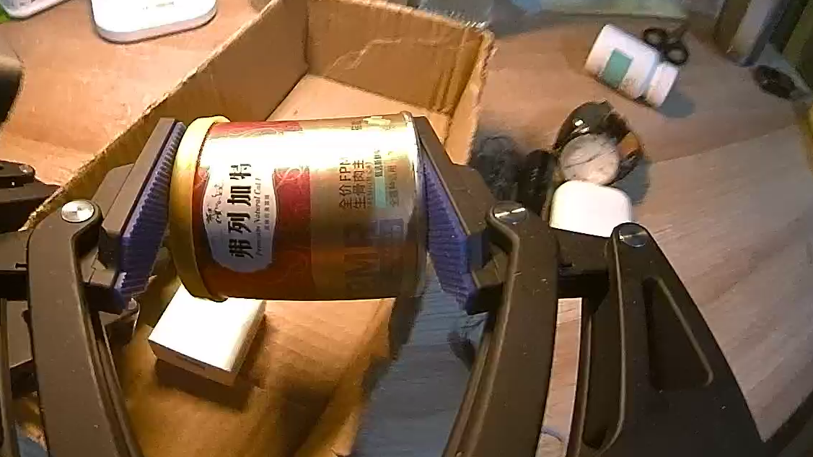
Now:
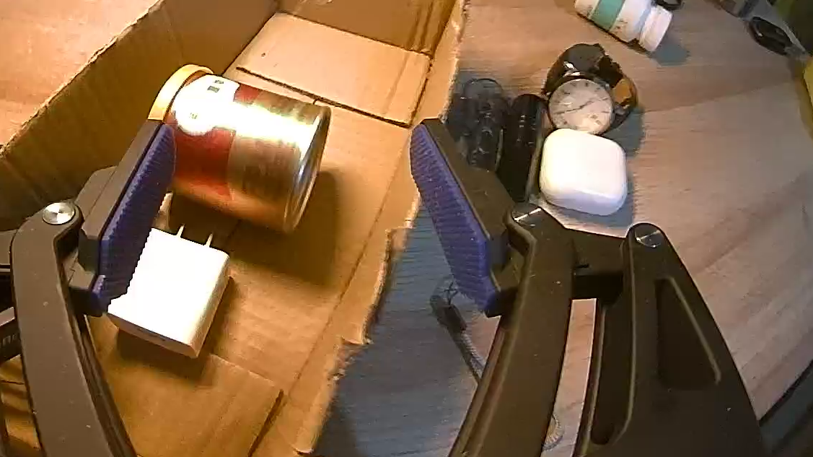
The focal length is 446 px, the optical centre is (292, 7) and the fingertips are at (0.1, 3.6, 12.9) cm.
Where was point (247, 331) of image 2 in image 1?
[280, 361]
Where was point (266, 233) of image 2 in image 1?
[296, 273]
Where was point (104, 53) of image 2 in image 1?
[157, 108]
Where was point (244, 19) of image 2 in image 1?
[278, 80]
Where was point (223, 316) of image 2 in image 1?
[258, 349]
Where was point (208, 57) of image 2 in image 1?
[242, 113]
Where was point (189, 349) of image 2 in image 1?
[225, 376]
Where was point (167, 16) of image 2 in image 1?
[212, 76]
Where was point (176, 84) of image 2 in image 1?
[201, 130]
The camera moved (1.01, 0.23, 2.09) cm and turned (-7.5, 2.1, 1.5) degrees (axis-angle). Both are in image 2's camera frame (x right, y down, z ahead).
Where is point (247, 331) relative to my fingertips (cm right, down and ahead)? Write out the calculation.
Match in image 1: (280, 361)
Lens distortion: too large to triangulate
Depth ≈ 13.8 cm
Right of the camera ≈ -1.7 cm
Down from the camera ≈ 12.5 cm
From the fingertips = (right, down, depth) − fingertips = (-1.7, 12.5, 13.8) − (0.1, 3.6, 12.9) = (-1.8, 8.9, 0.9) cm
Between the fingers? no
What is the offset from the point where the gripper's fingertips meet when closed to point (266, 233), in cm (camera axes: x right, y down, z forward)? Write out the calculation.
Match in image 1: (296, 273)
Lens distortion: too large to triangulate
Depth ≈ 17.3 cm
Right of the camera ≈ -1.1 cm
Down from the camera ≈ 9.7 cm
From the fingertips = (right, down, depth) − fingertips = (-1.1, 9.7, 17.3) − (0.1, 3.6, 12.9) = (-1.2, 6.1, 4.4) cm
Between the fingers? no
